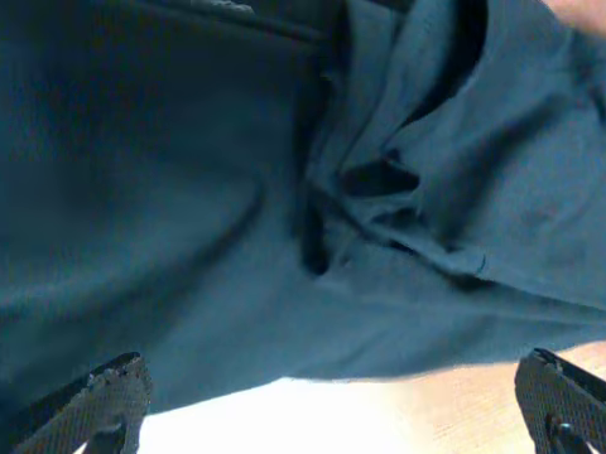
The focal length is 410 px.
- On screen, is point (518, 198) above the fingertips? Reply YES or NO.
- YES
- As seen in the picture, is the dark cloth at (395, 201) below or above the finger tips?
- Above
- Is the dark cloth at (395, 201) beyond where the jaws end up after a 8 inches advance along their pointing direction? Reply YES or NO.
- NO
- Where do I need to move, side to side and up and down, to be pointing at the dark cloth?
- Right by 1.0 inches and up by 0.3 inches
